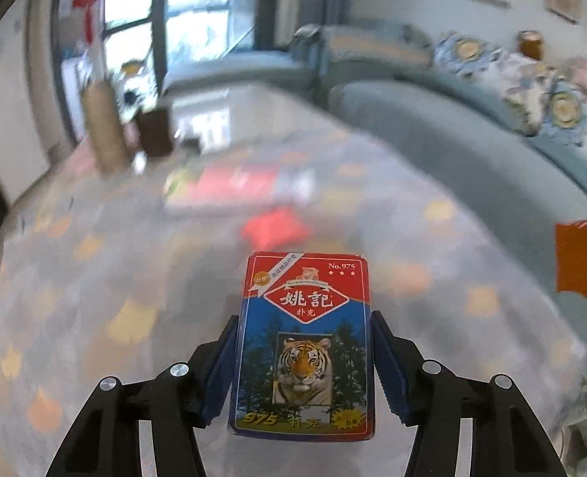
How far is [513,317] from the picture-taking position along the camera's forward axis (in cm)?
19.9

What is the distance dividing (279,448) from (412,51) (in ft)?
5.097

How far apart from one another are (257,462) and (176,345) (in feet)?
0.365

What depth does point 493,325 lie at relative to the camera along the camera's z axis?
0.195 metres

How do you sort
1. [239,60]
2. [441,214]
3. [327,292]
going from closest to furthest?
1. [327,292]
2. [441,214]
3. [239,60]

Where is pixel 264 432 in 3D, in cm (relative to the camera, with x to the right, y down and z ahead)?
(-1.2, 7.1, 7.4)

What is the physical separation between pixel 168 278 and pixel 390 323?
0.212 m

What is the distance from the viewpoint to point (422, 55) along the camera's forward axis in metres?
1.002

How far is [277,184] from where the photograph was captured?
278 millimetres

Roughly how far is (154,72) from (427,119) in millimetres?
2096

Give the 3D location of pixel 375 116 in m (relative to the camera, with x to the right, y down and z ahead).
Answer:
(0.292, -0.452, 0.830)

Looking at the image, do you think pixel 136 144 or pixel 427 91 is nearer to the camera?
pixel 136 144

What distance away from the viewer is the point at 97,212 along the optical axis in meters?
0.298

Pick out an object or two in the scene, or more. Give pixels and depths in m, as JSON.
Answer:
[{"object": "tiger", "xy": [305, 372], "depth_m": 0.089}]

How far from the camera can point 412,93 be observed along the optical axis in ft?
2.682

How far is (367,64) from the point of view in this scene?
93.0 centimetres

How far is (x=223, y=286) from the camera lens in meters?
0.226

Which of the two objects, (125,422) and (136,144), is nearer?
(125,422)
